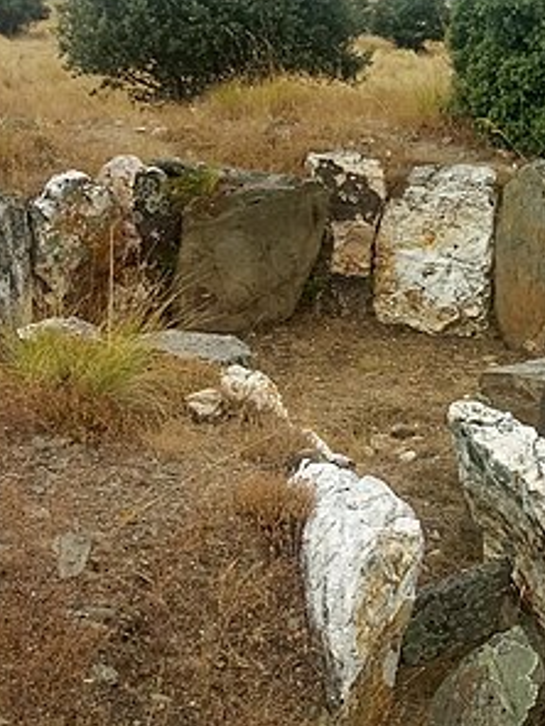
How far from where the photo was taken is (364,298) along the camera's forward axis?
8769 mm

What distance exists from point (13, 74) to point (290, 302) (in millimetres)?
6210

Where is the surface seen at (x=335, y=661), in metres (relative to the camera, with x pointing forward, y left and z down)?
(3.76, -0.22, 1.03)

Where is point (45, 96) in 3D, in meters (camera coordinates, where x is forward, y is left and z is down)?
(10.77, 2.16, -2.55)

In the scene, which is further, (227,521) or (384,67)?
(384,67)

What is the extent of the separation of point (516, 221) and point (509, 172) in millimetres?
689

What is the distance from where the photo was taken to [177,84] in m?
11.5

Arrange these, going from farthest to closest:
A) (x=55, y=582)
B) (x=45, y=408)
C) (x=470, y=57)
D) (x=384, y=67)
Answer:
(x=384, y=67) → (x=470, y=57) → (x=45, y=408) → (x=55, y=582)

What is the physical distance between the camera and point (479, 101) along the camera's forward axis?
9833mm

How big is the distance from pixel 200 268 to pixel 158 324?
0.84m

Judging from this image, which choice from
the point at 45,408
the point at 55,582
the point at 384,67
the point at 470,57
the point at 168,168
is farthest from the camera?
the point at 384,67

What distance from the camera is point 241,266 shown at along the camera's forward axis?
817cm

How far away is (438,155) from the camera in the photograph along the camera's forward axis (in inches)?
371

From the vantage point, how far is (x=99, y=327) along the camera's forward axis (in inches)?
278

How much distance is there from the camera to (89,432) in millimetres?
5254

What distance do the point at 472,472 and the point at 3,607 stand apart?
215 centimetres

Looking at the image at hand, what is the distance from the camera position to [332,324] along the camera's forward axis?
857 centimetres

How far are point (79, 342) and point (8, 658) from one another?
2446 mm

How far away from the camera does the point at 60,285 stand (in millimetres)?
7755

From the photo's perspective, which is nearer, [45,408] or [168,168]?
[45,408]

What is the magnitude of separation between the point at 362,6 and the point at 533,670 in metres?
10.2

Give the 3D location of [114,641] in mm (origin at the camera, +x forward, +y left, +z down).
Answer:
(3811, 541, 958)

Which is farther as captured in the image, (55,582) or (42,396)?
(42,396)
